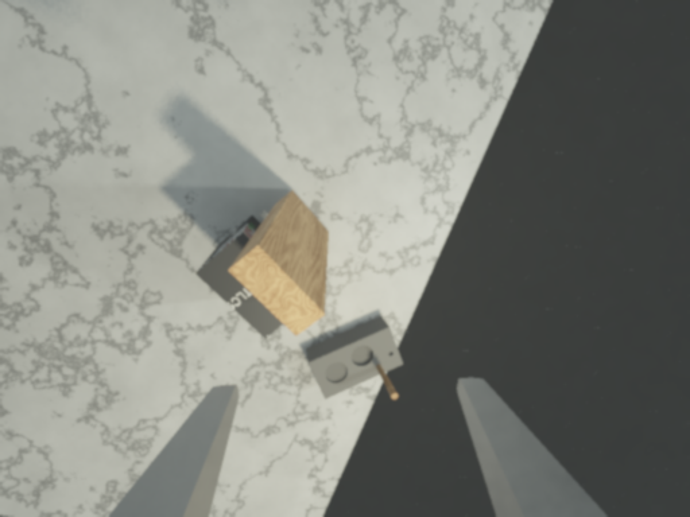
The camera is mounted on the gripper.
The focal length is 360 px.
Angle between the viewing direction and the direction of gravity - 17°
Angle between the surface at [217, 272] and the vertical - 90°
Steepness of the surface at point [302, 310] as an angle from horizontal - 12°
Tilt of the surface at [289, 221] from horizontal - 78°
